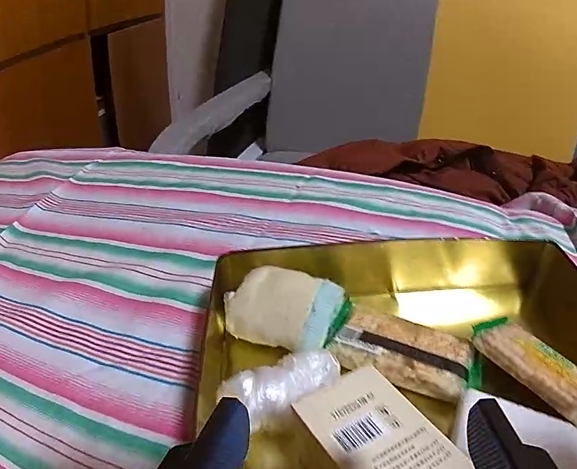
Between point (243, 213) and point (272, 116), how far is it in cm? 66.9 cm.
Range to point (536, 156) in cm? 81.1 cm.
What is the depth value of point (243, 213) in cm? 45.4 cm.
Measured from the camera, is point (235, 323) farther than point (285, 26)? No.
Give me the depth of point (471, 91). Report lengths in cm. 86.9 cm.
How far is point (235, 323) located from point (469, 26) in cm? 87.5 cm.
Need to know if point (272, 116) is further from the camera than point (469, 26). Yes.
